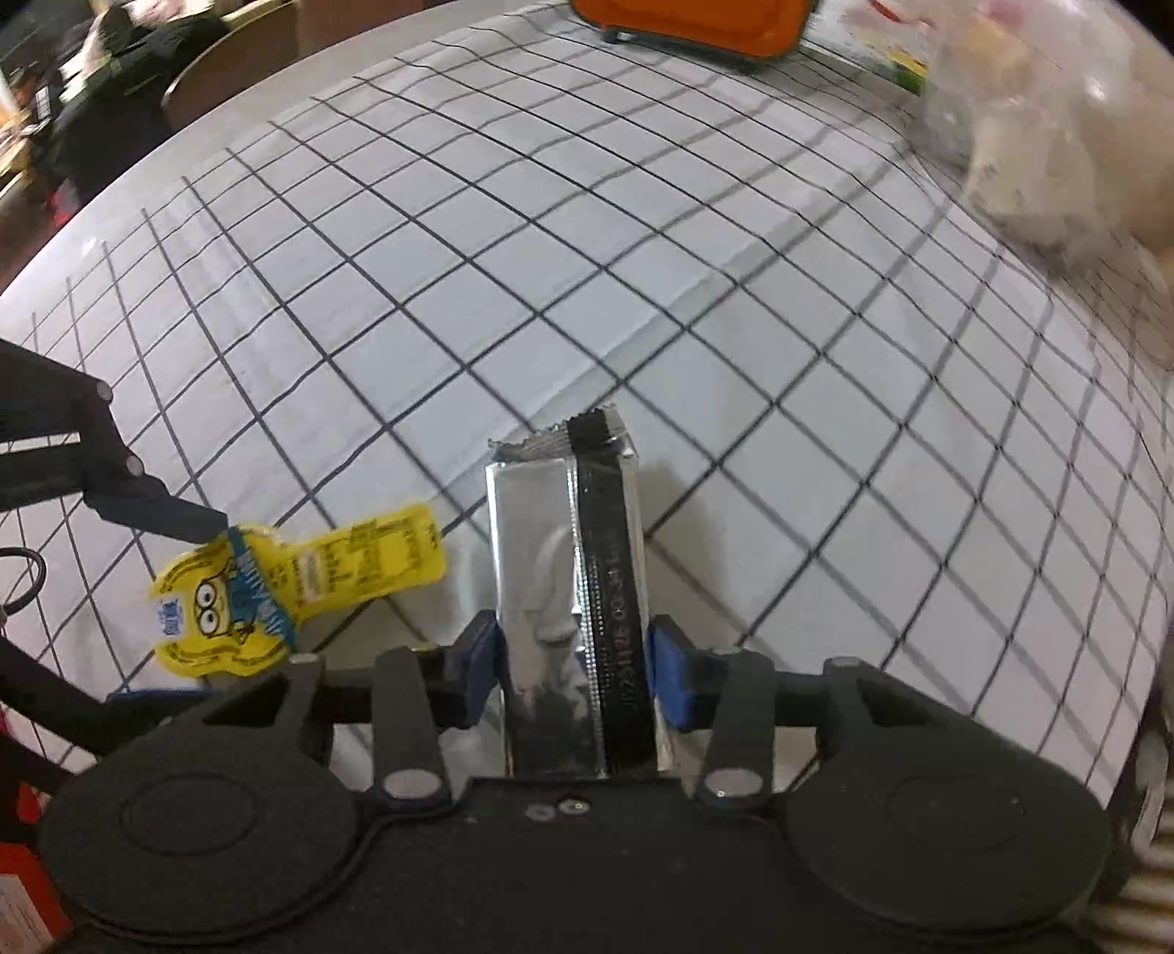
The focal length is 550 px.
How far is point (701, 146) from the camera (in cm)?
26.8
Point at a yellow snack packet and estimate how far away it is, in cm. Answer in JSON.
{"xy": [234, 601], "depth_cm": 15.8}
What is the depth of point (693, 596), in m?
0.174
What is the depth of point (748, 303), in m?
0.221
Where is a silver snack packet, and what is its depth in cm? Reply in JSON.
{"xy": [564, 508], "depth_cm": 14.1}
